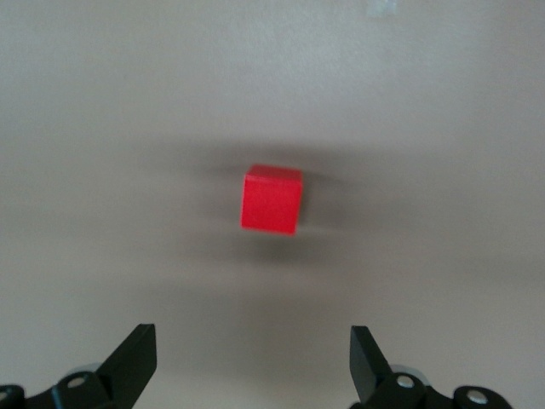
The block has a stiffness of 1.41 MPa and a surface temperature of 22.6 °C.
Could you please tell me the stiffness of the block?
The block's stiffness is 1.41 MPa.
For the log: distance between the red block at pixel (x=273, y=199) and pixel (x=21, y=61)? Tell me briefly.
Roughly 26.8 centimetres in a straight line.
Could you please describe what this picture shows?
A small block sits on a plain, pale grey surface with soft shadows around it, and two black gripper fingers are visible at the bottom edge.
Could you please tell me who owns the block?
I'm sorry, but I can't tell who owns it from the photo.
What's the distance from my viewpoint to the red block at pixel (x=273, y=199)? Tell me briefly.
It's 27.8 centimetres away.
